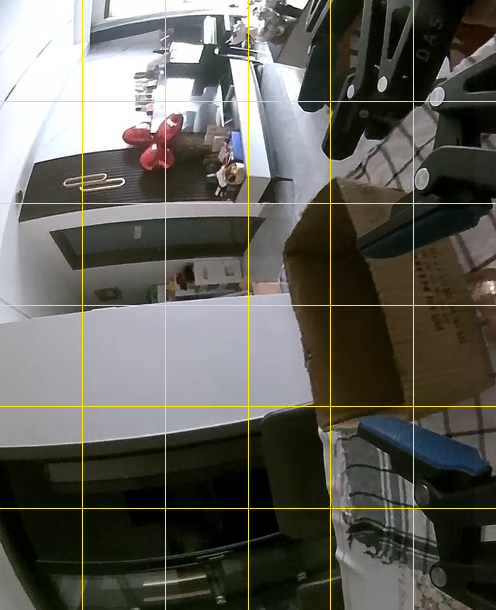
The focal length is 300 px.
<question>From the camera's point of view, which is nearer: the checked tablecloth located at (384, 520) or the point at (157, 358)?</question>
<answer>checked tablecloth located at (384, 520)</answer>
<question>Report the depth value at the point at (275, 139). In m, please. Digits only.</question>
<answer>2.52</answer>
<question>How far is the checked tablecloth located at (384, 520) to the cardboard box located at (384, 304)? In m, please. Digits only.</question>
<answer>0.44</answer>
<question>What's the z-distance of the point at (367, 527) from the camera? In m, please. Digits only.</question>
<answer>0.43</answer>
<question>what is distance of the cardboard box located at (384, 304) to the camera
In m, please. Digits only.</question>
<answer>0.21</answer>
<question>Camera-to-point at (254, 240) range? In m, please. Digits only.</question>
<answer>3.19</answer>
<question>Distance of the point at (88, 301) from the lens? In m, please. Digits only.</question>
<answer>4.07</answer>
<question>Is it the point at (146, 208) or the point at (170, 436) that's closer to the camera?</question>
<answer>point at (170, 436)</answer>
